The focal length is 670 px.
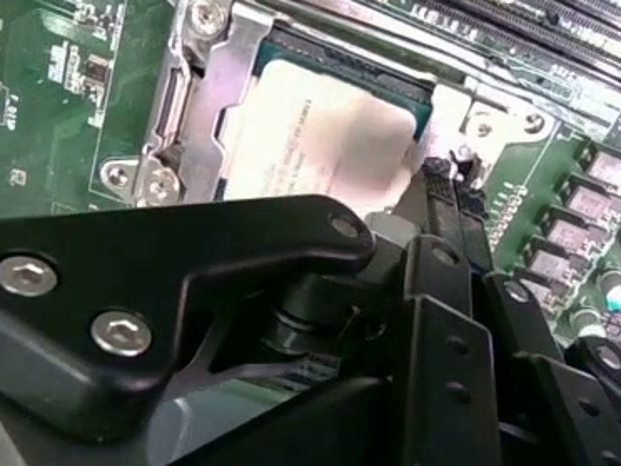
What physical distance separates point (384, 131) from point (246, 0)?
0.043 meters

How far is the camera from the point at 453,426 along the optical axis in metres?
0.074

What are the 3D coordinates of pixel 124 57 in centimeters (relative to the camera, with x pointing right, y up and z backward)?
(-4.4, 4.2, -16.7)

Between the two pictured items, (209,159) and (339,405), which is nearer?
(339,405)

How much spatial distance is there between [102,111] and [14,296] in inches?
4.38

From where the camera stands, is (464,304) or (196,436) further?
(196,436)

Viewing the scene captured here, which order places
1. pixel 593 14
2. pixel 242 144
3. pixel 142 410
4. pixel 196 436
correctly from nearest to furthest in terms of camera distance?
pixel 142 410, pixel 593 14, pixel 242 144, pixel 196 436

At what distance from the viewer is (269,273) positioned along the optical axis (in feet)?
0.325

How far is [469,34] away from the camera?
0.151 meters

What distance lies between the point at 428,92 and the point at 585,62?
3.8 centimetres

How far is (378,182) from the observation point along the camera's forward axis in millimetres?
167

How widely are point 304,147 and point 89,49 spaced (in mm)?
57

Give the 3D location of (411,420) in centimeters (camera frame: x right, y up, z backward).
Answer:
(1.1, -2.1, -7.3)

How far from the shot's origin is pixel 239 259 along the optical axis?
0.308 feet

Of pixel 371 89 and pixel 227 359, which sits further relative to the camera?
pixel 371 89

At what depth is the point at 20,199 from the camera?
192mm

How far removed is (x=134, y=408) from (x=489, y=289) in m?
0.069

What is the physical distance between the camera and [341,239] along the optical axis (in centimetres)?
10.9

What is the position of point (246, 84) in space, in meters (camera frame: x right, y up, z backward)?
(-0.015, 0.035, -0.159)

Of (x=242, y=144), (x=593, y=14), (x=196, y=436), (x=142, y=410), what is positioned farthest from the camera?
(x=196, y=436)

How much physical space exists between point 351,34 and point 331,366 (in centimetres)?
8.0

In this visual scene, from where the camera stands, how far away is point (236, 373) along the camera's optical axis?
10.4 cm

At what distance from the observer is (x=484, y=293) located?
0.387 feet
